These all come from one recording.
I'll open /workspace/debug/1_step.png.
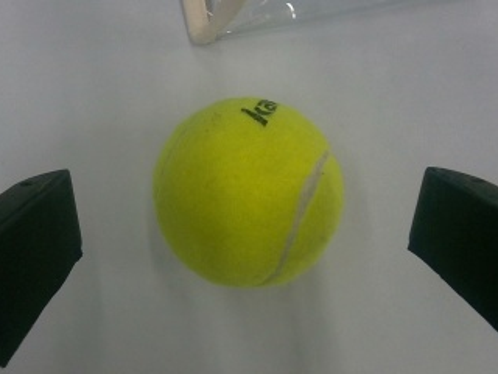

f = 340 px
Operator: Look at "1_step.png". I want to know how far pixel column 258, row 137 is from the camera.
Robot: 9.7 centimetres
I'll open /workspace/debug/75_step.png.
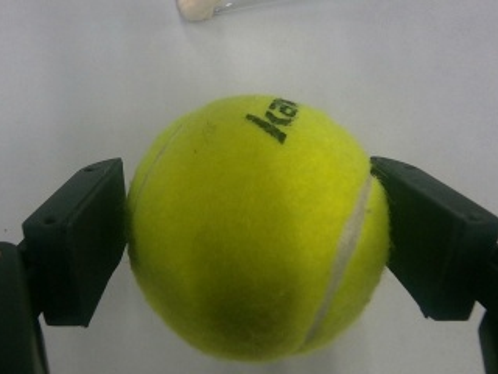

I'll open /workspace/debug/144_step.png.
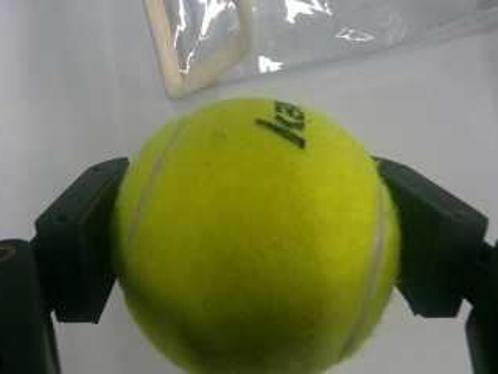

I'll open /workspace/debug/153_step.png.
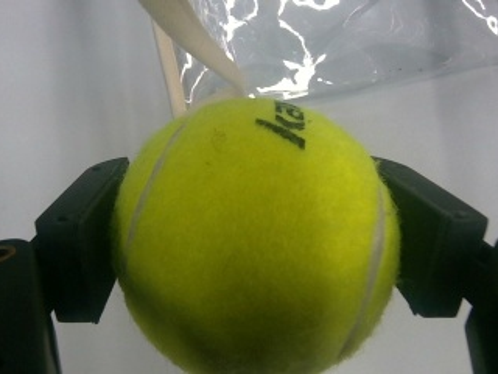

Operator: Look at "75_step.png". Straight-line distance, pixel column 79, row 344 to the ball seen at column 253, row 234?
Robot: 9.9 centimetres
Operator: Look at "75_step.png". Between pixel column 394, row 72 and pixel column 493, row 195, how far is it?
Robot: 5.9 centimetres
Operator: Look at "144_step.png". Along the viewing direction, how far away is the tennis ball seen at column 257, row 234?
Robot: 6.3 centimetres
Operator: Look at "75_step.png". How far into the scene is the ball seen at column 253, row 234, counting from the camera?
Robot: 6.0 centimetres
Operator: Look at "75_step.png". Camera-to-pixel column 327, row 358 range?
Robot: 12.7 centimetres
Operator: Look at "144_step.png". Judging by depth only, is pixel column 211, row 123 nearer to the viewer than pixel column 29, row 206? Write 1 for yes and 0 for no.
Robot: 1
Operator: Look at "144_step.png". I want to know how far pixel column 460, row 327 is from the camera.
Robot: 19.7 centimetres
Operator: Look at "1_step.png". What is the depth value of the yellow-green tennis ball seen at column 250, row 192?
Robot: 9.3 centimetres
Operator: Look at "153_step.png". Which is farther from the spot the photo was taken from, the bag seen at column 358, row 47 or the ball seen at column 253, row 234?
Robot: the bag
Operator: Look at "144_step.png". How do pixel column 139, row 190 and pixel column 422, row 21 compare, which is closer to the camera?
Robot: pixel column 139, row 190
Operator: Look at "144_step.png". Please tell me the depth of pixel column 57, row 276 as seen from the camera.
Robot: 6.9 centimetres
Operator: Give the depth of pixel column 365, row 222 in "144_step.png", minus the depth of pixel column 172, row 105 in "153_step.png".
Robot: -16.1 centimetres
